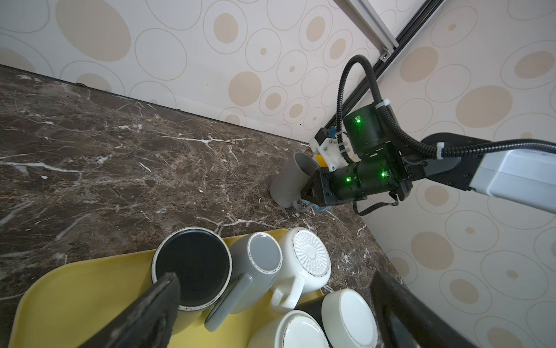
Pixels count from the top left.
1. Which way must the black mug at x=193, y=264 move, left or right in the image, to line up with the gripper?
Right.
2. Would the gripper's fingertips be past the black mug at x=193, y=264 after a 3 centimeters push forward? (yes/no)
No.
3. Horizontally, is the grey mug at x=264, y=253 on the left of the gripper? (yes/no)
Yes.
